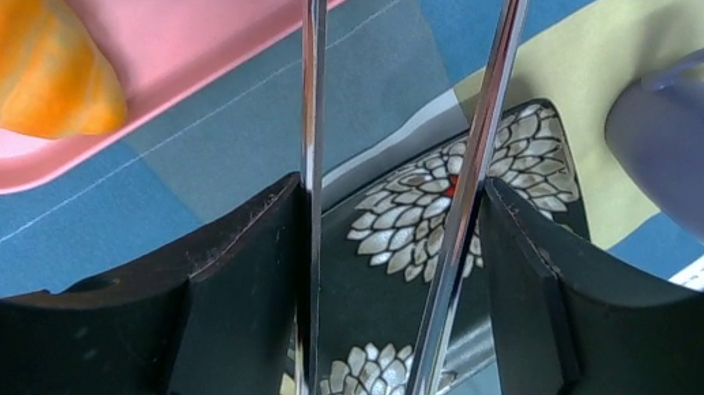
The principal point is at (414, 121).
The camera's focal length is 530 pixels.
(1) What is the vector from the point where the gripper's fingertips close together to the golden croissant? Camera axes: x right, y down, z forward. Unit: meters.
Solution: -0.109, -0.028, 0.018
